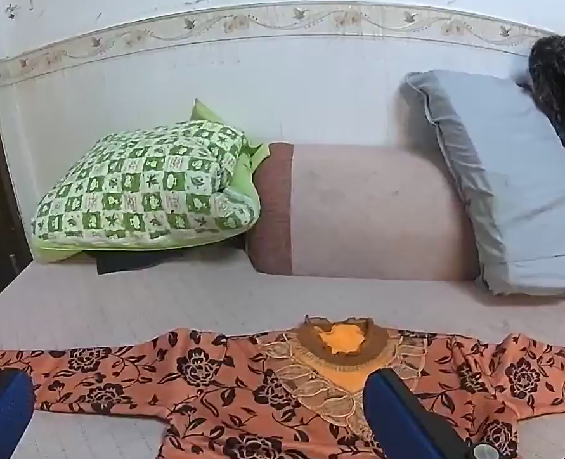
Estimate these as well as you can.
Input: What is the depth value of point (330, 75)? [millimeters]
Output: 987 mm.
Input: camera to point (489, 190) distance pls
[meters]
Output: 0.696 m.
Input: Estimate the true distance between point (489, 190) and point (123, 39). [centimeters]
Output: 101.0 cm.
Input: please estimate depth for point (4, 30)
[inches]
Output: 37.2 in.
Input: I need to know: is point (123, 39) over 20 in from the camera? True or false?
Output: True.
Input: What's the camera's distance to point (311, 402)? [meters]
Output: 0.485 m.
